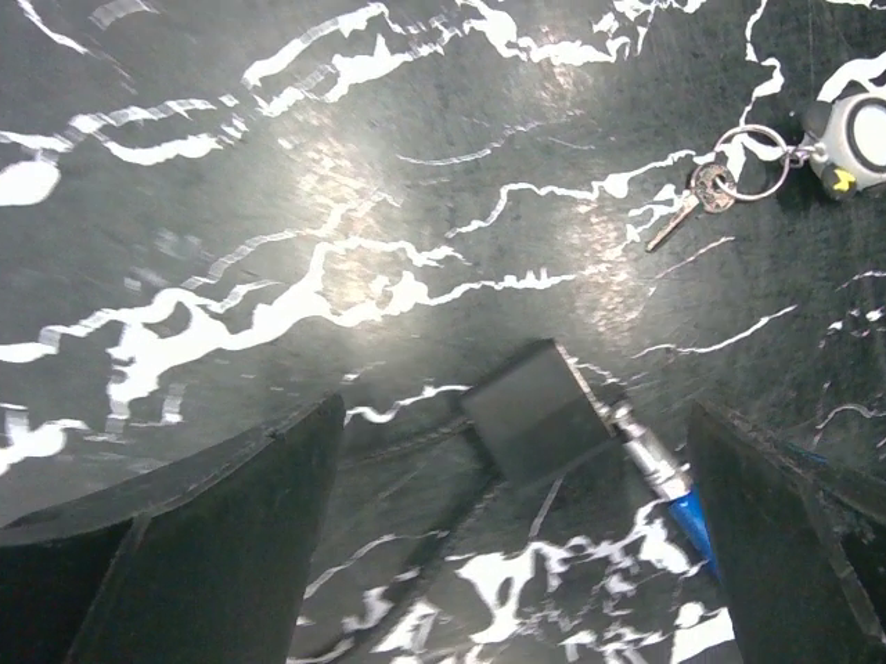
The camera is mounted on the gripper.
**A tool is carried from the round toy charm at <871, 140> straight over to the small silver key at <680, 210>. Does it head left or right in the picture?**
left

**Would it be wrong to deny that the small silver key at <680, 210> is to the right of the round toy charm at <871, 140>, from the camera's perspective?**
no

